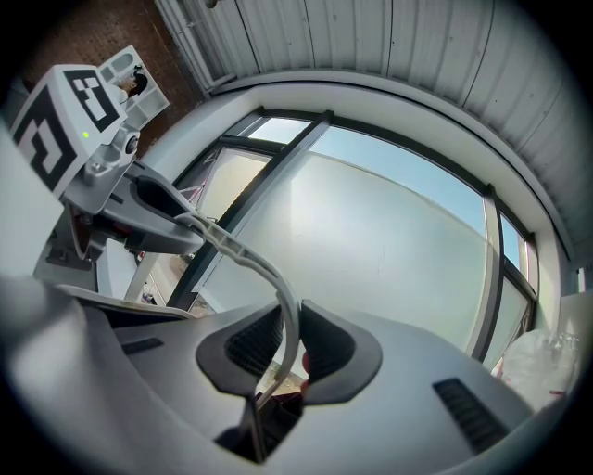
(1) Does the gap between the lens and pixel [359, 166] exceed 2000 millimeters?
Solution: no
(2) What is the depth value of pixel [388, 227]? [mm]
Solution: 695
(3) How far does pixel [271, 208] lie from the point of view of this shot? [mm]
Solution: 864
(4) Assess if pixel [415, 194] is at a larger distance from the camera than pixel [200, 198].
Solution: no
(5) What's the camera's distance to pixel [204, 123]? [mm]
Solution: 991
(6) I'm checking: pixel [195, 283] further than 400 millimeters from the camera?
Solution: yes
